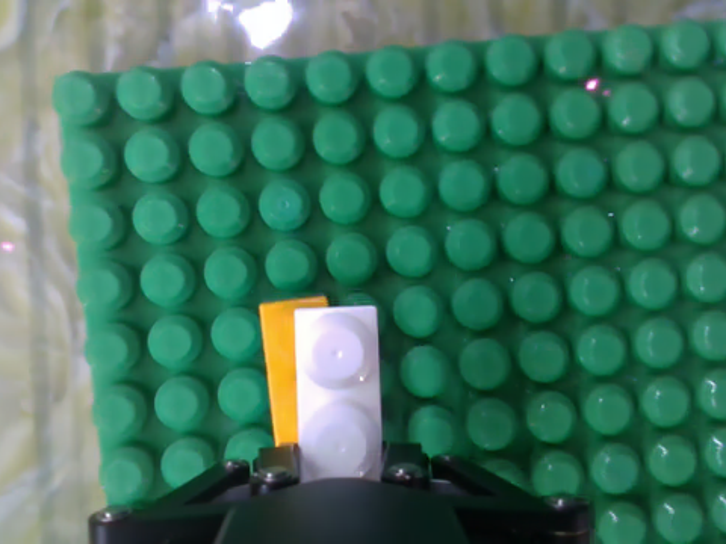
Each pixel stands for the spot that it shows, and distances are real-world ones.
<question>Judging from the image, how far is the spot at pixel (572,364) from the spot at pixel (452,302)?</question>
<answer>7.4 centimetres</answer>
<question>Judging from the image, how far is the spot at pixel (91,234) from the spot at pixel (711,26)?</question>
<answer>34.5 centimetres</answer>
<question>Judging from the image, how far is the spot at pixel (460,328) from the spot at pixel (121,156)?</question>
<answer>19.7 centimetres</answer>
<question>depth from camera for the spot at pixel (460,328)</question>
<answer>36.2 centimetres</answer>
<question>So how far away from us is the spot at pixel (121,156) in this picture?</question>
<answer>34.8 centimetres</answer>
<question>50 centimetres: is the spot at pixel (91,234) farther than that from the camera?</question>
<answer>nope</answer>
